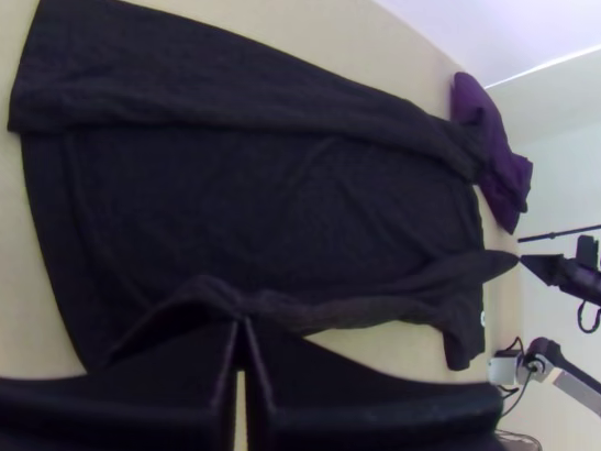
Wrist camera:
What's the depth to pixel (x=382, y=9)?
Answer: ~58.9 cm
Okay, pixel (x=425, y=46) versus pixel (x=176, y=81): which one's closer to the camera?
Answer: pixel (x=176, y=81)
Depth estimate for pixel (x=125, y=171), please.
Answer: ~23.9 cm
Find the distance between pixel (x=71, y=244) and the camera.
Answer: ~20.7 cm
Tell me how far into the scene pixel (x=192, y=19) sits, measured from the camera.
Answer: ~29.9 cm
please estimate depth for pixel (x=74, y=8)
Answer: ~22.0 cm
